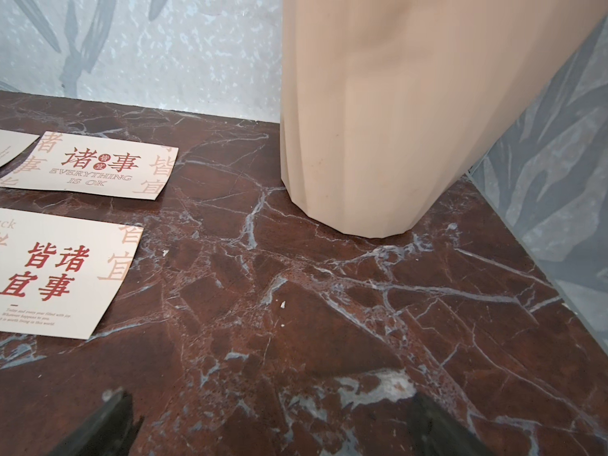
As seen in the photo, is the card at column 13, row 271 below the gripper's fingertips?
No.
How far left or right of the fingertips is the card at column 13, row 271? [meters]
It comes to 0.186 metres to the left.
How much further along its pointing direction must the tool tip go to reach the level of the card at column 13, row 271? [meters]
0.107 metres from the fingertips.
